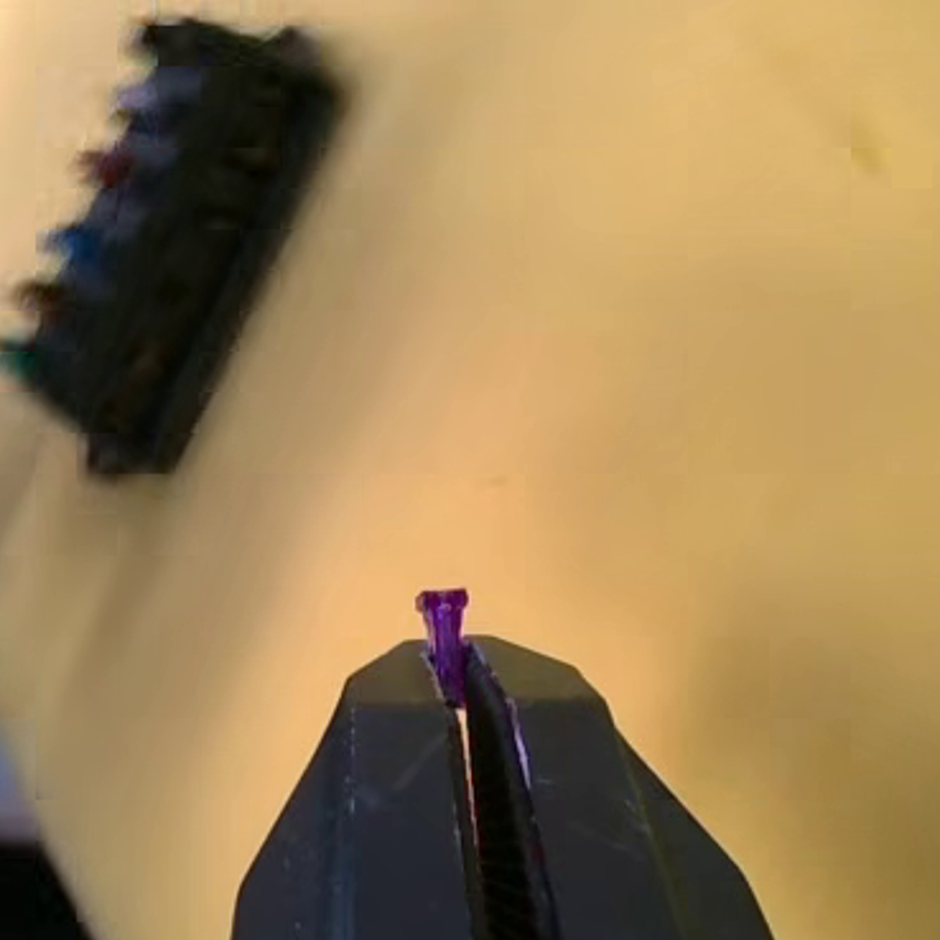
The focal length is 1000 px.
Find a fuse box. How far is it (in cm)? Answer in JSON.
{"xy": [171, 227], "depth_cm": 20.5}
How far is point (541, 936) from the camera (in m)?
0.06
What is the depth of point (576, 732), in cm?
7.5
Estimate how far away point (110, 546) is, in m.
0.26
